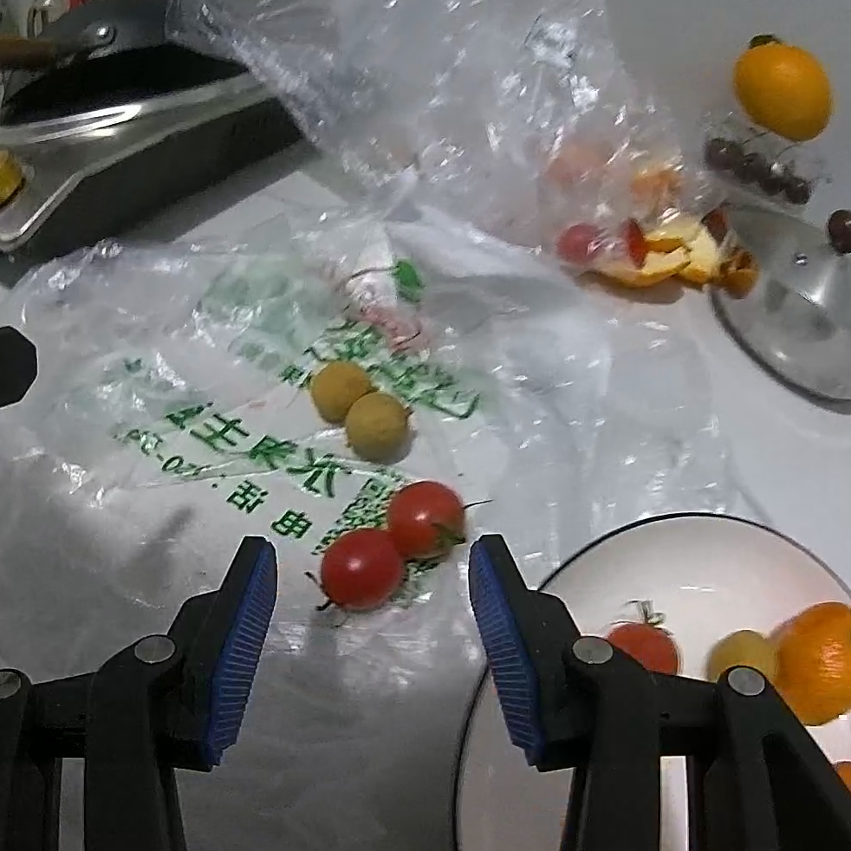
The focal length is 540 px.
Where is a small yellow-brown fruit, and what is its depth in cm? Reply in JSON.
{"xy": [338, 383], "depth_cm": 21.9}
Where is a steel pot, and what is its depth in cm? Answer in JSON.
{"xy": [795, 296], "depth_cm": 23.0}
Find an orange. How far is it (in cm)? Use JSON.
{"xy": [767, 78], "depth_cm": 28.2}
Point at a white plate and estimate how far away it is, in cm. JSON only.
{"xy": [714, 574], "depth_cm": 15.8}
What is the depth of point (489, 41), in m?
0.255
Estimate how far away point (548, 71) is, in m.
0.261
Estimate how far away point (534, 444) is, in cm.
21.6
